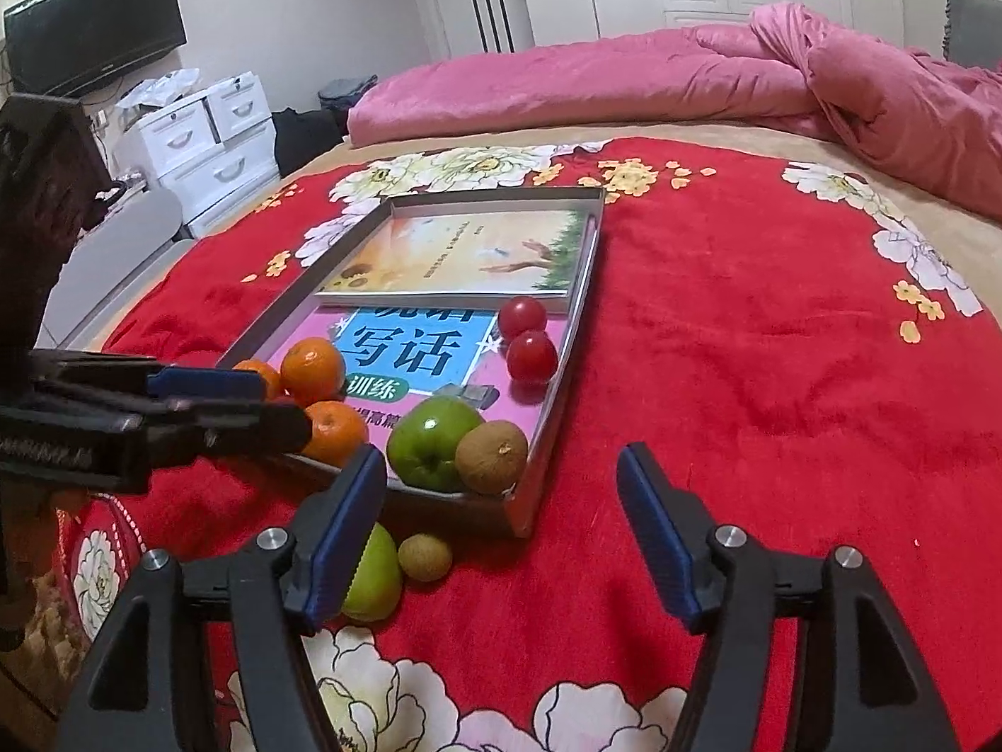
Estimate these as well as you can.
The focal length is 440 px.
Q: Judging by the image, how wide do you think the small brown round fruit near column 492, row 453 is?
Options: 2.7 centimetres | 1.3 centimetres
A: 2.7 centimetres
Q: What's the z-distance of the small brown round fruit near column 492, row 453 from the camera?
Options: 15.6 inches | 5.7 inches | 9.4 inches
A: 5.7 inches
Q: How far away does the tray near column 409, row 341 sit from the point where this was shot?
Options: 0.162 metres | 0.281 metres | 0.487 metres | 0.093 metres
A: 0.281 metres
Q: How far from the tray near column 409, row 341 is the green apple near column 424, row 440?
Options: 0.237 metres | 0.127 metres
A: 0.127 metres
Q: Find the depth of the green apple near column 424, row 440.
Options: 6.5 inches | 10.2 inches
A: 6.5 inches
